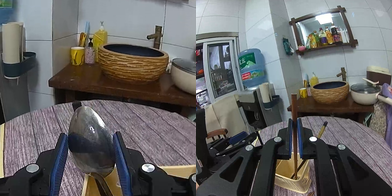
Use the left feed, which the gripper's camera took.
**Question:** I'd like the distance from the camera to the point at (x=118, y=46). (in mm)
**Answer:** Looks like 976 mm.

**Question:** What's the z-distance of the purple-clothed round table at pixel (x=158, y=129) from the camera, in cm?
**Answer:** Estimated at 48.0 cm.

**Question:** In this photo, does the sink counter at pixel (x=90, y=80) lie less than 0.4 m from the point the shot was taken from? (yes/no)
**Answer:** No

